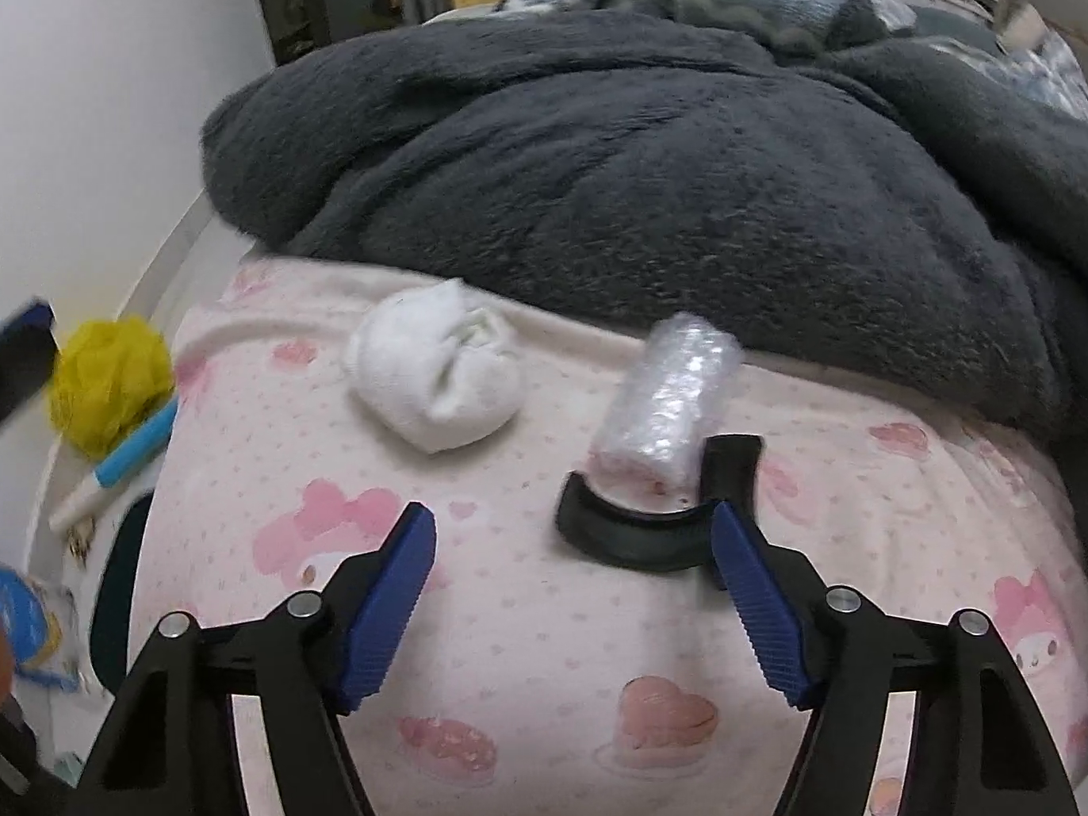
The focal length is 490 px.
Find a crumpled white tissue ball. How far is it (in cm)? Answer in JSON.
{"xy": [436, 377], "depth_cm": 15.4}
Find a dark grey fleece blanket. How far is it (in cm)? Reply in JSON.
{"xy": [653, 158], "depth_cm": 18.9}
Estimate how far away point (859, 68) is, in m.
0.233
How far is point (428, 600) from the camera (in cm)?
13.8
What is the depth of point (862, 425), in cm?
17.7
